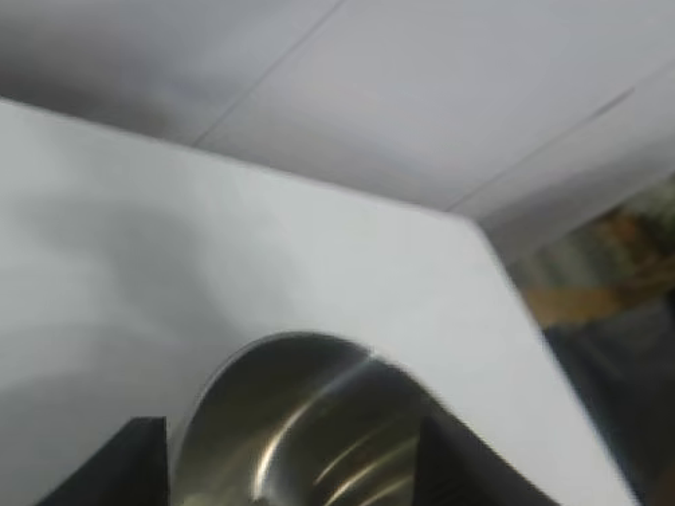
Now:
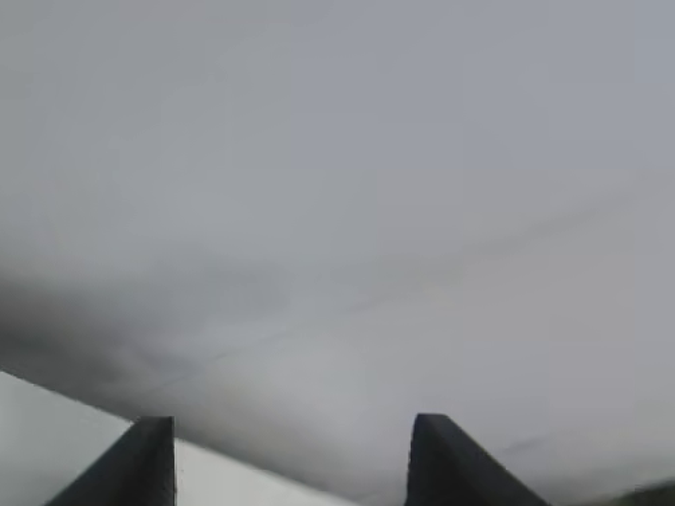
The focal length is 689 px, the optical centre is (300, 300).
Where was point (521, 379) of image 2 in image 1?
[563, 84]
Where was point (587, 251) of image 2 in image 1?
out of view
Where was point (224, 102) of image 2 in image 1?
out of view
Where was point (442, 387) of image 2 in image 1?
[478, 109]
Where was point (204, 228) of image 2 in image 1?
out of view
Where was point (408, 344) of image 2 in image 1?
[440, 53]
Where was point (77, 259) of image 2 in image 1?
out of view
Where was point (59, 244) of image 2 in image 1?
out of view
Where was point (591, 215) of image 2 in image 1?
out of view
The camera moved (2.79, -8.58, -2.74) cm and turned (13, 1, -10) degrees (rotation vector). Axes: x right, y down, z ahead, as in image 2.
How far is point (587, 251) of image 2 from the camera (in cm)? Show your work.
Match in image 1: out of view, so can't triangulate
Depth by eye ≈ 52.9 cm
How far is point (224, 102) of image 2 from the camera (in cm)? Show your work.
Match in image 1: out of view, so can't triangulate
Depth by eye ≈ 36.0 cm
